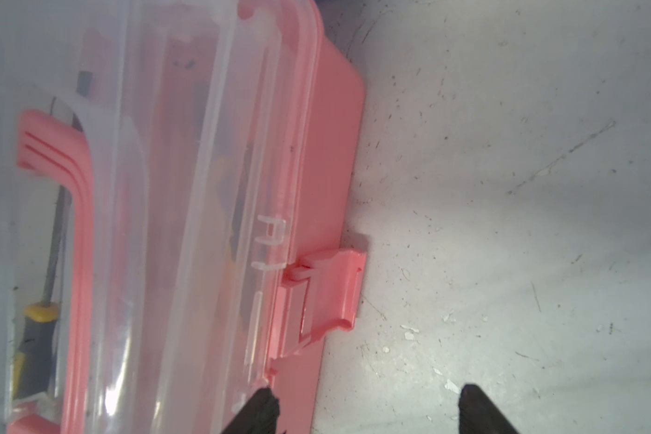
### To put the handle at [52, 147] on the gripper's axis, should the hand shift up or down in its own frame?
Up

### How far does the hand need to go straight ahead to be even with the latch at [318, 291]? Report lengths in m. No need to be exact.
~0.07 m

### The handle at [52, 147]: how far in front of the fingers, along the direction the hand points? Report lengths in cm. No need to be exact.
~5 cm

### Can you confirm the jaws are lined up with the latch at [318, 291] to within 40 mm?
Yes

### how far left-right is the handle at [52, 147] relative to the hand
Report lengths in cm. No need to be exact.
Left by 11 cm

